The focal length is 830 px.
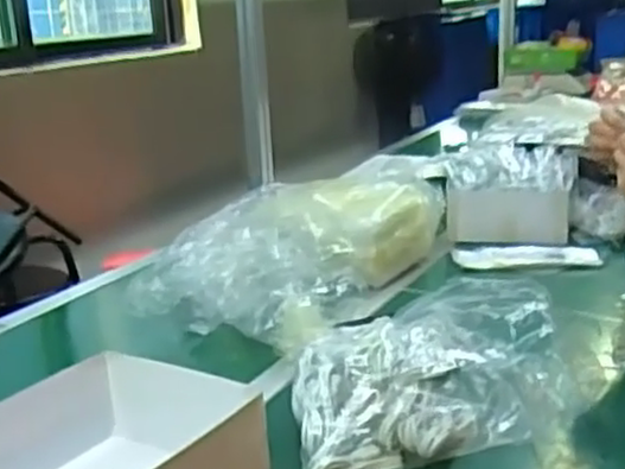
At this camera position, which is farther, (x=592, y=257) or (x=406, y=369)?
(x=592, y=257)

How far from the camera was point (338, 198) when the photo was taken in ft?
4.311

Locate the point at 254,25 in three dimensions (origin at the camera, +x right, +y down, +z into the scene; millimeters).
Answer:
(-125, -447, 1791)

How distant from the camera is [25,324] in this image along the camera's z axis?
3.869ft

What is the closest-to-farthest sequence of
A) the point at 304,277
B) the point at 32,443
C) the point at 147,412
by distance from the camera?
the point at 32,443
the point at 147,412
the point at 304,277

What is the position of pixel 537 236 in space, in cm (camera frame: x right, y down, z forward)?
(38.2, 0.4, 141.7)

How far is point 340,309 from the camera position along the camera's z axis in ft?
3.624

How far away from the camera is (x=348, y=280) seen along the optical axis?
1120 mm

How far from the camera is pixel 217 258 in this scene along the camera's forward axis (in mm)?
1171

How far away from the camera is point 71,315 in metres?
1.187

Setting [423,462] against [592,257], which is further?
[592,257]

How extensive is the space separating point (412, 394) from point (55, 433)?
0.345m

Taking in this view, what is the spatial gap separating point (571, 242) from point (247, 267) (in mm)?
600

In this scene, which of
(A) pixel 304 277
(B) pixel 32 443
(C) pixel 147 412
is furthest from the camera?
(A) pixel 304 277

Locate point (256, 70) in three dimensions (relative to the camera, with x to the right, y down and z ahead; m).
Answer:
(-0.122, -0.357, 1.823)

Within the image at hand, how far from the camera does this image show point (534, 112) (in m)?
2.237

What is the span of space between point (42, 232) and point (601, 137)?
1.465 m

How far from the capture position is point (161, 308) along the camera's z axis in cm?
115.4

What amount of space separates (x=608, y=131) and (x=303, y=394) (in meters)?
0.546

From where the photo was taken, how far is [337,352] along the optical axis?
84.9 centimetres

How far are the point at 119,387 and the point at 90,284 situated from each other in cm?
39.0

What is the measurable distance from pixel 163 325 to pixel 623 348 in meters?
0.597
